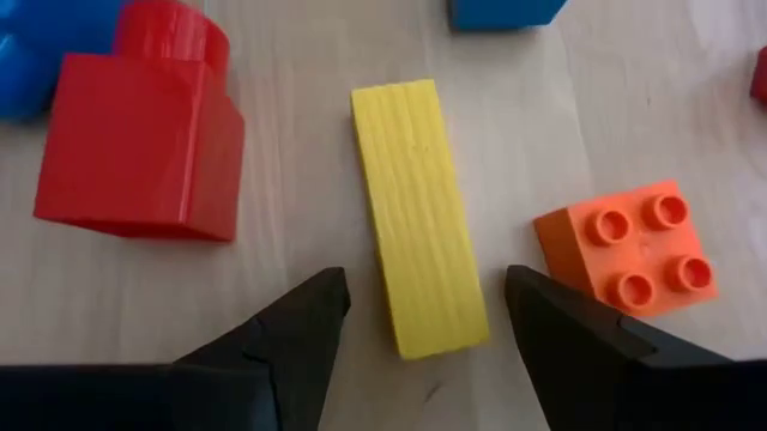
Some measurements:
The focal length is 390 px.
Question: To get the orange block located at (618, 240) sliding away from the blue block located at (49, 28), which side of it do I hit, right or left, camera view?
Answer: left

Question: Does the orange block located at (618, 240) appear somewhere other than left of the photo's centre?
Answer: yes

